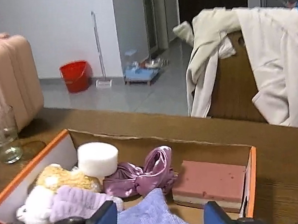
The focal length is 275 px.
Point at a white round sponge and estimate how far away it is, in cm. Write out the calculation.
Location: (98, 158)
Edge pixels: (77, 162), (117, 162)
Span in the image = 117 − 77 = 40 px
Actual span ≈ 6.1 cm
Depth = focal length × actual span ÷ span in the image = 275 × 6.1 ÷ 40 = 41.9 cm
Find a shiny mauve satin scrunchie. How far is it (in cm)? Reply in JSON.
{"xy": [149, 175], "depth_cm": 38.0}
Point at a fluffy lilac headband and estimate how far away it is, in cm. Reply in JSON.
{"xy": [78, 201], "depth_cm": 34.9}
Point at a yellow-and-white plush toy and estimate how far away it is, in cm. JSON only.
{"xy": [65, 177], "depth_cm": 39.1}
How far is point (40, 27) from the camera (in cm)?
282.9
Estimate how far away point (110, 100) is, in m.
2.64
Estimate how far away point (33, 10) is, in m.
2.73
